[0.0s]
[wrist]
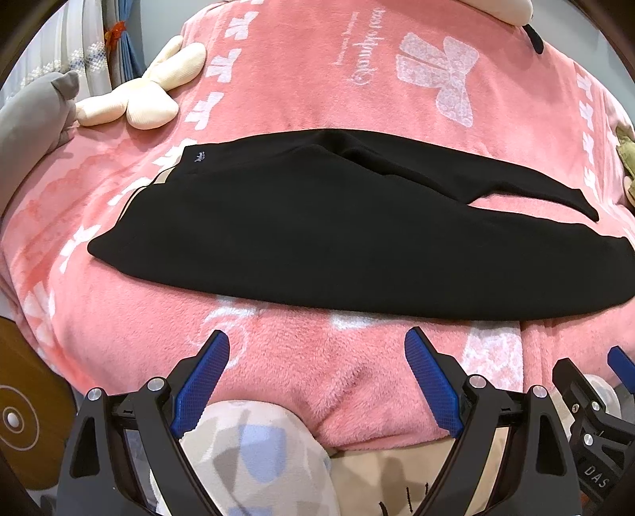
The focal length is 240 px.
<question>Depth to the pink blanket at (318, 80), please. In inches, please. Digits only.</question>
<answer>16.9</answer>
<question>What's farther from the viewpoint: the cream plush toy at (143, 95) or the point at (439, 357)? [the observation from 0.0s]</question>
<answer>cream plush toy at (143, 95)</answer>
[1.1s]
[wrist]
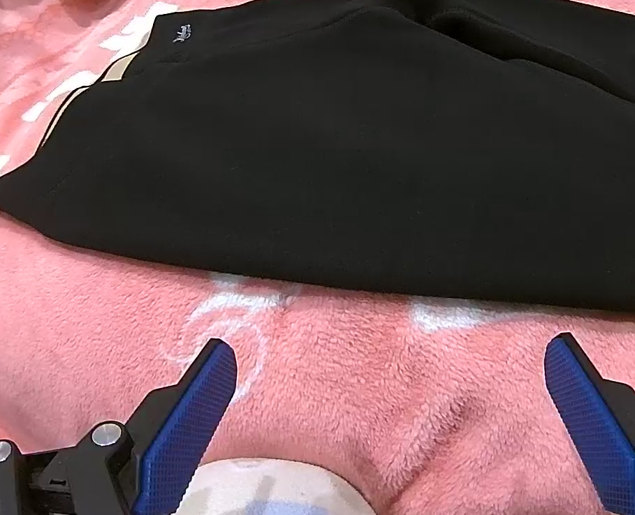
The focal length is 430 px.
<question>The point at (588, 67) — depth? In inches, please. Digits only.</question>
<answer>9.9</answer>
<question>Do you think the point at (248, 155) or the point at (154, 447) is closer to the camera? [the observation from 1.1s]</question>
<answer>point at (154, 447)</answer>
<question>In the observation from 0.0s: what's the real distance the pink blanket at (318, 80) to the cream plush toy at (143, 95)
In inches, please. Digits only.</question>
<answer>17.9</answer>
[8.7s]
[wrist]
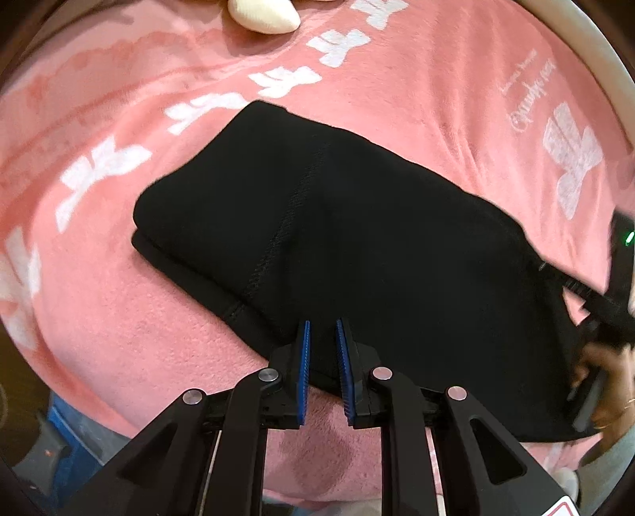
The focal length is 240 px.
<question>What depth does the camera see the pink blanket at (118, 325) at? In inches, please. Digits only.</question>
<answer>4.1</answer>
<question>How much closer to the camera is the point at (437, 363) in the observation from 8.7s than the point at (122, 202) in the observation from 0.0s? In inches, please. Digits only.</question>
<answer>7.3</answer>
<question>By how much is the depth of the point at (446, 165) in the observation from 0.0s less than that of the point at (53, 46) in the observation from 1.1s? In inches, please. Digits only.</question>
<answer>4.4</answer>
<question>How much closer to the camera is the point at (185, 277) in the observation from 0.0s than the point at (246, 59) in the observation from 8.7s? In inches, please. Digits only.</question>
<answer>4.2</answer>
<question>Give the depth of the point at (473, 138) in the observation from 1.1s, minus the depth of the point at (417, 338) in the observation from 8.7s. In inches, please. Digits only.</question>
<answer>3.1</answer>
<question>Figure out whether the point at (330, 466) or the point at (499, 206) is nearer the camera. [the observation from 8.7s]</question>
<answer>point at (330, 466)</answer>
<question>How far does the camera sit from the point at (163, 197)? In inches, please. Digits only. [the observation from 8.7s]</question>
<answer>4.3</answer>
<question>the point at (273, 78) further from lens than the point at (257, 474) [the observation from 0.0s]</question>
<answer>yes</answer>
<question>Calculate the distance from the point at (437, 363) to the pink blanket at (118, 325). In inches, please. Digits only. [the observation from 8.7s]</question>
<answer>7.3</answer>
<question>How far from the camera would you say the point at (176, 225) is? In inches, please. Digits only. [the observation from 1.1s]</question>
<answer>8.0</answer>
